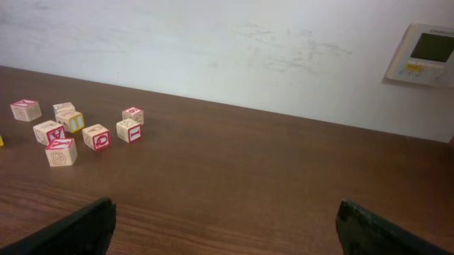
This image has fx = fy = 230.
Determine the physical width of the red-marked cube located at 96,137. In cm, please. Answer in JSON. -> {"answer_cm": 4.4}
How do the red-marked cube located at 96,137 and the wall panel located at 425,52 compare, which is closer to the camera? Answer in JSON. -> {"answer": "red-marked cube"}
